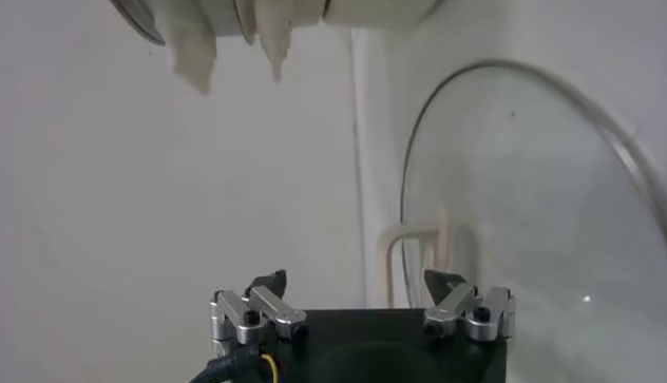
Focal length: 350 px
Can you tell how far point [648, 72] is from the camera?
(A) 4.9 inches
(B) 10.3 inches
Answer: A
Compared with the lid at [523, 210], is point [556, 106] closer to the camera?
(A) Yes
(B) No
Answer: A
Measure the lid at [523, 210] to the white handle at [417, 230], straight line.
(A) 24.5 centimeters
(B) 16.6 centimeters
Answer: B
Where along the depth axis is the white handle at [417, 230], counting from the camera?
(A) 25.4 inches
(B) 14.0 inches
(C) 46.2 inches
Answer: B
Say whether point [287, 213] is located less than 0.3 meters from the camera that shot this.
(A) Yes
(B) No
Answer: B
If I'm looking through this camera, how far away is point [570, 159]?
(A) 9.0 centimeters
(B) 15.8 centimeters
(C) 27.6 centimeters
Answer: B
